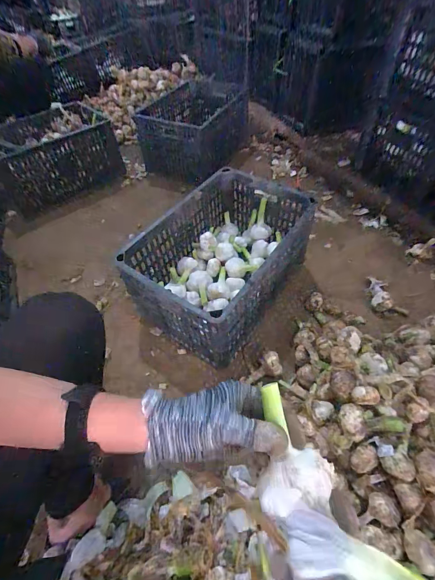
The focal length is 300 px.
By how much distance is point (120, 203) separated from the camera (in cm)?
127.4

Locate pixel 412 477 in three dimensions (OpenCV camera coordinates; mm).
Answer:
(306, 294, 457)

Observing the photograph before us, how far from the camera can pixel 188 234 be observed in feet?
2.822

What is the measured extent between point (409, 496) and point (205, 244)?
67.7cm

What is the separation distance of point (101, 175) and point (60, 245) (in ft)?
1.168

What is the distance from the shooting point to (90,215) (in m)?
1.263

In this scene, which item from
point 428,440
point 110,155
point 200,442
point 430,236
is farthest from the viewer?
point 110,155

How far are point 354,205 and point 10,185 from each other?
1.333 meters

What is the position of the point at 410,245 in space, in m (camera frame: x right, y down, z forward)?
(0.593, -0.136, 0.902)

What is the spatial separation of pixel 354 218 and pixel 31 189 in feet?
4.154

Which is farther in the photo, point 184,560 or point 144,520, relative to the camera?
point 144,520

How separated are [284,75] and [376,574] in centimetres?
109.0

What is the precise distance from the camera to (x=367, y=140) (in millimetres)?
937

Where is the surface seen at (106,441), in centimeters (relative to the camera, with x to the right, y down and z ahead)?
(-10.6, 14.4, 28.2)

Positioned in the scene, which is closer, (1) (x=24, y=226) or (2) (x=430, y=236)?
(2) (x=430, y=236)

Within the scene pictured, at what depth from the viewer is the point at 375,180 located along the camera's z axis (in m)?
0.977

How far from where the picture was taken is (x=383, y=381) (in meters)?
0.526

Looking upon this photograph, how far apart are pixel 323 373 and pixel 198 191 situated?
566mm

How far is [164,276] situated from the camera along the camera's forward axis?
834 mm

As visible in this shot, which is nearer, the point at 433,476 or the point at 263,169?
the point at 433,476

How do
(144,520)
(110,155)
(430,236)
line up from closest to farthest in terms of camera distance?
(144,520) → (430,236) → (110,155)

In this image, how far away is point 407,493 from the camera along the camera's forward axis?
0.458m

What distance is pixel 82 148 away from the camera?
3.977 ft
